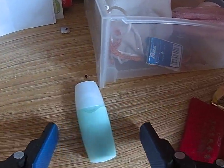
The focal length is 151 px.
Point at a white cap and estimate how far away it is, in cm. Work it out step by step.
Pixel: (89, 95)
Endpoints: (75, 96), (100, 92)
Size in the image = sqrt((100 - 75)^2 + (96 - 92)^2) = 25 px
Actual size ≈ 2.2 cm
Distance from the camera = focal length * actual size / size in the image = 151 * 2.2 / 25 = 13.3 cm
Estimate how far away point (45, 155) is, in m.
0.084
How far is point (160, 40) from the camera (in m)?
0.112
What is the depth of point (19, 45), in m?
0.187
